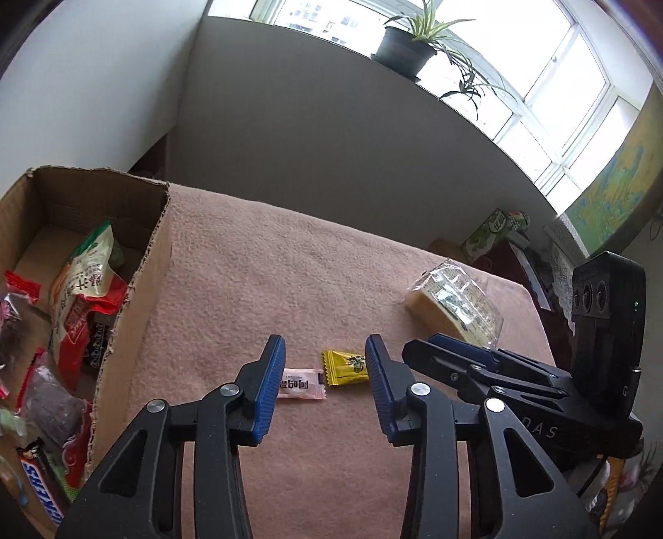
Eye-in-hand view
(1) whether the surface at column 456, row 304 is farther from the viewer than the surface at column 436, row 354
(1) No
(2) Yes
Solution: 2
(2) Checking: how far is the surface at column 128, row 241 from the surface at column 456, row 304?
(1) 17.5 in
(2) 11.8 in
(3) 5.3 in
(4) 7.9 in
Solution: 2
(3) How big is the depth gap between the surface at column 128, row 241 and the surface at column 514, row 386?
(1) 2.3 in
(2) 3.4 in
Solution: 1
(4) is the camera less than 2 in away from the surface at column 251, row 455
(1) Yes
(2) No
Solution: 2
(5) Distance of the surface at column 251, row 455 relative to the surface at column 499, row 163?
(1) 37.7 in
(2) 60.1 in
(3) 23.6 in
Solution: 1
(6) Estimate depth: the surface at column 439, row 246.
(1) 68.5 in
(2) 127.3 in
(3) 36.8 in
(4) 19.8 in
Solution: 3
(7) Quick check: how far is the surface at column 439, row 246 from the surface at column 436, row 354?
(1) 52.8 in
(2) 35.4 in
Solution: 2
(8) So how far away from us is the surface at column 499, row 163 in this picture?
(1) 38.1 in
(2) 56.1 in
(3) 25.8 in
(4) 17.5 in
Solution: 3
